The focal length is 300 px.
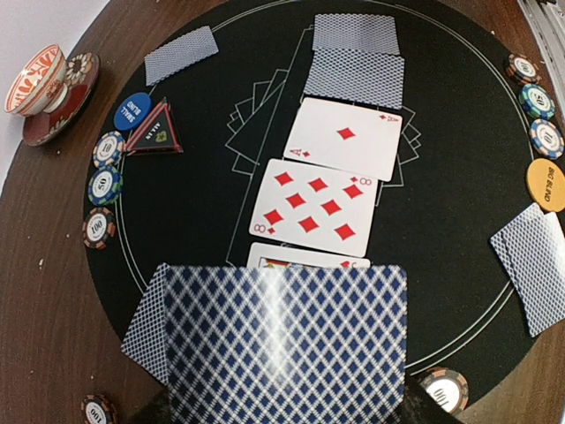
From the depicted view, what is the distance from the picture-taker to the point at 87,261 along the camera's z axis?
0.235 m

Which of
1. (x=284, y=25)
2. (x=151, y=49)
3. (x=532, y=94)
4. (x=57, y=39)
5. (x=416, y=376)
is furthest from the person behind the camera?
(x=57, y=39)

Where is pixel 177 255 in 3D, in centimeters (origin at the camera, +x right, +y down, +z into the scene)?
(-8.8, 2.7, 22.1)

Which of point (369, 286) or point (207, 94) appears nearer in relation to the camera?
point (369, 286)

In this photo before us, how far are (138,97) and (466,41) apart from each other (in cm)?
35.9

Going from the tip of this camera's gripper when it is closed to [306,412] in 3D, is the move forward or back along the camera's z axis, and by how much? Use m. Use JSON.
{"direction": "back", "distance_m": 0.031}

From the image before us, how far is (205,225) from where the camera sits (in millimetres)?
224

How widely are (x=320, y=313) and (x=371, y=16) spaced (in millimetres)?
320

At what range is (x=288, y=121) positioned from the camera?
238 millimetres

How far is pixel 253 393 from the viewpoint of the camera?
2.46 inches

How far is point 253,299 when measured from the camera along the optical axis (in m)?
0.066

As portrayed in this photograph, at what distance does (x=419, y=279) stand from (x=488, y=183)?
0.097 meters

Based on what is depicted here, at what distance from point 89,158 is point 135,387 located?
9.42 inches

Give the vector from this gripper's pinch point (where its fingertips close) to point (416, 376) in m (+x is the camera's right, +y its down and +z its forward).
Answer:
(0.084, 0.053, 0.078)

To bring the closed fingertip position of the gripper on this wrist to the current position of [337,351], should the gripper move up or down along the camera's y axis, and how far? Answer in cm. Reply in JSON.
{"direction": "up", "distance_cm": 2.2}

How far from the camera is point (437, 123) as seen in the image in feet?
0.713

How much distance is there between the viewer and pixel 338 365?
6.5cm

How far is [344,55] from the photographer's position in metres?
0.247

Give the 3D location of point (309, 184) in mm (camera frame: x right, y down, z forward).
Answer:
(14, -27, 218)

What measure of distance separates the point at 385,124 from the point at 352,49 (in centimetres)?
9.0

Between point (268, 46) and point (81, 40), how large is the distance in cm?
38.7

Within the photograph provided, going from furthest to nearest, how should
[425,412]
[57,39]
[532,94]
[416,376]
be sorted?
[57,39]
[532,94]
[416,376]
[425,412]

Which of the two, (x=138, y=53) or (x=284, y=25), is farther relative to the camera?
(x=138, y=53)

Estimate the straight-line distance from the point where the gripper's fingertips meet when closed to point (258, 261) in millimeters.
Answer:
120

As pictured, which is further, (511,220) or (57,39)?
(57,39)

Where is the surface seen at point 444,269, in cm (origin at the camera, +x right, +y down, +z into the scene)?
(10.8, 3.4, 18.7)

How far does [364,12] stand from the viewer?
0.873 feet
